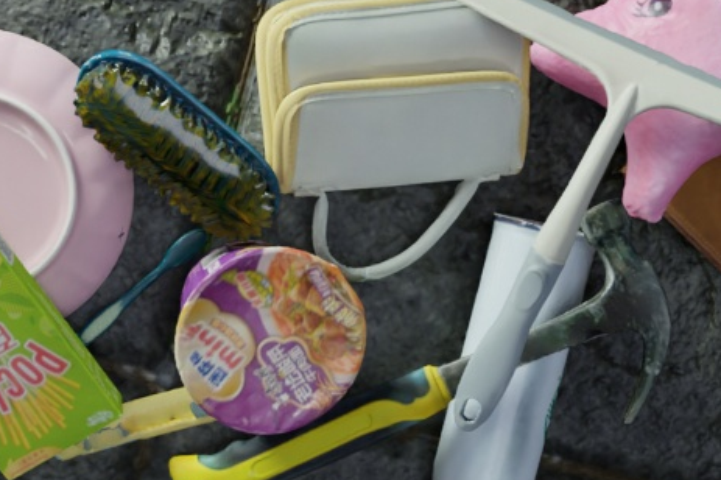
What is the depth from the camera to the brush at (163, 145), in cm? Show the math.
Edges: (81, 65), (270, 225)
Actual size parallel to the image plane ≈ 14.8 cm
Apparent size = √((270 - 81)² + (225 - 65)²) = 248 px
Focal length ≈ 1430 px
Distance = focal length × actual size / apparent size = 1430 × 14.8 / 248 = 85.3 cm
